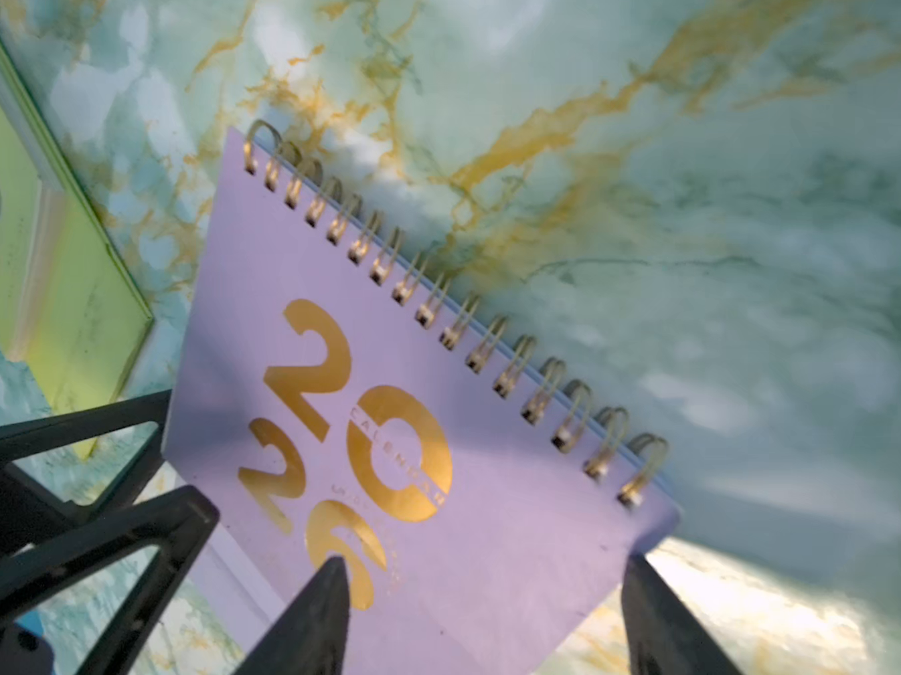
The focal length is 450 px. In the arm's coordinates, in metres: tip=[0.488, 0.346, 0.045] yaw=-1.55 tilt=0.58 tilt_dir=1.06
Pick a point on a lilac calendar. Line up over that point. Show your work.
Lilac calendar: at (430, 489)
Where the gripper would land: (511, 534)
Gap right in the picture ≈ -0.023 m
Gap up in the picture ≈ 0.004 m
Picture right, in the arm's axes = (cos(yaw), sin(yaw)) = (cos(-1.55), sin(-1.55)) = (0.021, -1.000)
Picture up, in the arm's axes = (-sin(yaw), cos(yaw)) = (1.000, 0.021)
Move = gap right × picture right + gap up × picture up = -0.023 × (0.021, -1.000) + 0.004 × (1.000, 0.021) = (0.004, 0.023) m
Goal = tip + move = (0.488, 0.346) + (0.004, 0.023) = (0.492, 0.369) m
Distance to move = √(0.004² + 0.023²) = 0.023 m
Lined up before moving (within 0.02 m)? 0.023 ≥ 0.02, so no
